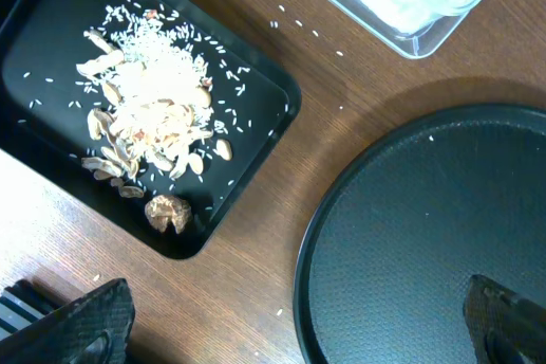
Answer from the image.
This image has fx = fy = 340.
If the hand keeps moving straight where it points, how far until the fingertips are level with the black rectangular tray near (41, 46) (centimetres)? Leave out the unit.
25.5
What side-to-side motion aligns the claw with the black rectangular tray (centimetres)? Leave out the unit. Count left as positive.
23.5
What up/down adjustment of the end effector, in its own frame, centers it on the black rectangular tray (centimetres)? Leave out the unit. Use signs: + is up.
4.2
